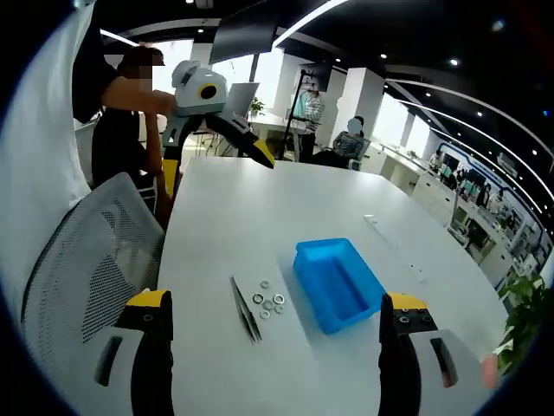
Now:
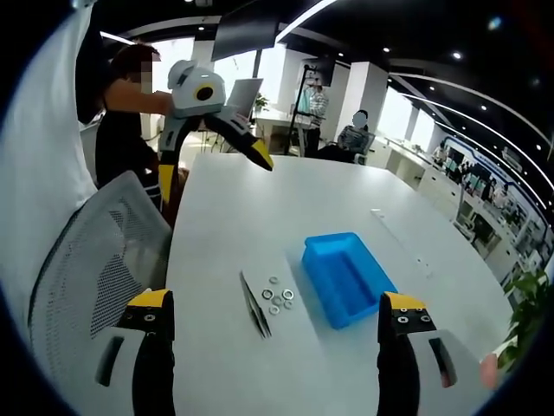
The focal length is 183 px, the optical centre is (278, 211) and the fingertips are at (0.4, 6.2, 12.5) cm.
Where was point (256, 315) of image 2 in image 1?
[247, 320]
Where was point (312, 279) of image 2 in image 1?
[303, 284]
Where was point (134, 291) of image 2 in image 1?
[126, 292]
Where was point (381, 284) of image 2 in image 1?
[373, 290]
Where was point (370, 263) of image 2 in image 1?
[362, 269]
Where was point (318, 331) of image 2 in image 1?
[308, 336]
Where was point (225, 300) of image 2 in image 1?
[216, 303]
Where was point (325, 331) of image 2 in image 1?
[316, 336]
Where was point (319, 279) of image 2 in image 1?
[311, 284]
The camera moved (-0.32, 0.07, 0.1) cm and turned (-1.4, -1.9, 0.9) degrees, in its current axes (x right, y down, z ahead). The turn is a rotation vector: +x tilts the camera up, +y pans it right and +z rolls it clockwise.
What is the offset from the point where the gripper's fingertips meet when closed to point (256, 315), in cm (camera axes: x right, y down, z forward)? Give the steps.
Same point in image 1: (247, 320)
Lens distortion: too large to triangulate
Depth ≈ 23.9 cm
Right of the camera ≈ -3.2 cm
Down from the camera ≈ 15.4 cm
Offset = (right, down, depth) − fingertips = (-3.2, 15.4, 23.9) − (0.4, 6.2, 12.5) = (-3.6, 9.2, 11.4) cm
Between the fingers? no
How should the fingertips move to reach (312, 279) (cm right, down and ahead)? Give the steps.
Same point in image 1: (303, 284)
Lens distortion: small
With the camera's turn undone = (303, 284) rotated by (1.4, 1.9, -0.9) degrees = (310, 279)
Shift in x = 310 − 312 = -2 px, too small to triangulate
Depth ≈ 30.5 cm
Right of the camera ≈ 6.0 cm
Down from the camera ≈ 11.9 cm
Offset = (right, down, depth) − fingertips = (6.0, 11.9, 30.5) − (0.4, 6.2, 12.5) = (5.6, 5.7, 18.0) cm
Between the fingers? no
